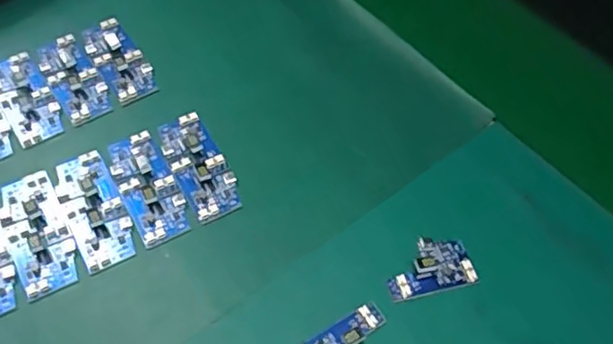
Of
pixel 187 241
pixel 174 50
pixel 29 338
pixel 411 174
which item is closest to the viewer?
pixel 29 338

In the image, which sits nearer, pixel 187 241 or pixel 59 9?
pixel 187 241

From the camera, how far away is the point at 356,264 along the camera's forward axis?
1.348 ft

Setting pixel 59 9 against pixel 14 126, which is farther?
pixel 59 9

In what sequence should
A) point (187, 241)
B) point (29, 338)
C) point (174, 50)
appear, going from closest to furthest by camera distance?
point (29, 338), point (187, 241), point (174, 50)

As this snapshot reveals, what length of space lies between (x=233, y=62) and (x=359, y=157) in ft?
0.431

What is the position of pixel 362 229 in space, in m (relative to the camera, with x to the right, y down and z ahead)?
(0.038, 0.040, 0.428)

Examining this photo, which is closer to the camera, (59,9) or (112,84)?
(112,84)

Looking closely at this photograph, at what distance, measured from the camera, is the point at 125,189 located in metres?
0.433

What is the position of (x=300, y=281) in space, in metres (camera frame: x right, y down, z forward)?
(-0.004, 0.070, 0.401)

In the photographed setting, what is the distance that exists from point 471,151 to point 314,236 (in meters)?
0.138

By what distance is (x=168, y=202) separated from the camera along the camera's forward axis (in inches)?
16.92

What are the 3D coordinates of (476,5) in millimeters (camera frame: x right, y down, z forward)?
(167, -163, 615)

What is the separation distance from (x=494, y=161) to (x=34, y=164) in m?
0.333

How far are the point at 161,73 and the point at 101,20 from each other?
0.077 metres

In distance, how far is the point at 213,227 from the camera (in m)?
0.424

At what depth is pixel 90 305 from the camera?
0.386 meters

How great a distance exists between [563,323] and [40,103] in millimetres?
402

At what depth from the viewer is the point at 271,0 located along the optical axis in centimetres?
54.2

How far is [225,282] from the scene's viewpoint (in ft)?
1.305

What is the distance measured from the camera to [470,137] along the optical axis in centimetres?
47.5

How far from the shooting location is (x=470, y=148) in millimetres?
469

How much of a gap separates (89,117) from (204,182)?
111 millimetres
